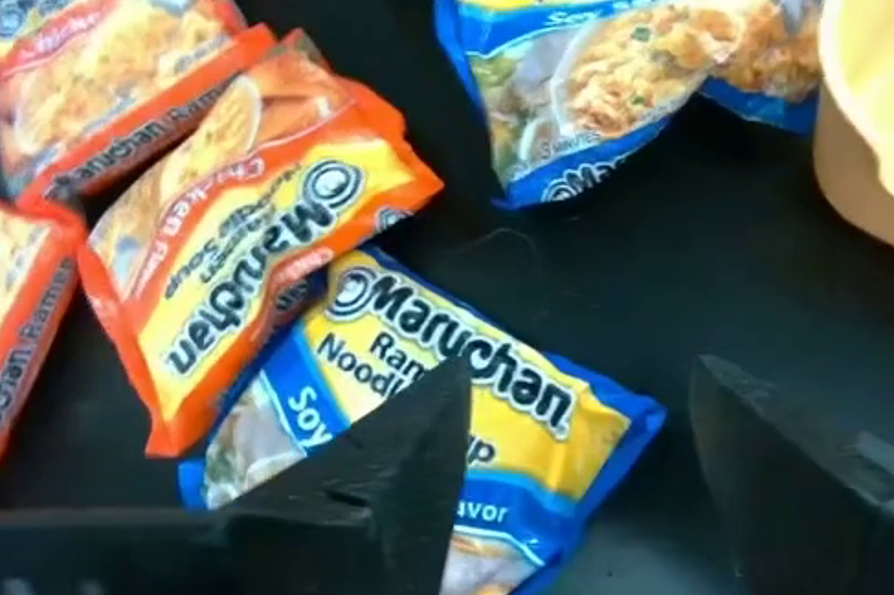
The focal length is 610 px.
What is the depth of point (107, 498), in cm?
25.1
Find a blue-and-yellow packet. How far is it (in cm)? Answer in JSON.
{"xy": [564, 428], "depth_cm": 18.5}
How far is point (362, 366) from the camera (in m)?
0.195
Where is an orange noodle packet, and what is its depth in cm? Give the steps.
Pixel: (294, 173)
Opposite edges: (121, 359), (373, 94)
Apparent span = sqrt((373 - 121)^2 + (359 - 94)^2) = 366 px
Real span ≈ 13.4 cm
Distance from the camera = focal length * real span / apparent span = 610 * 13.4 / 366 = 22.3 cm
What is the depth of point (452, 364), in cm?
10.2
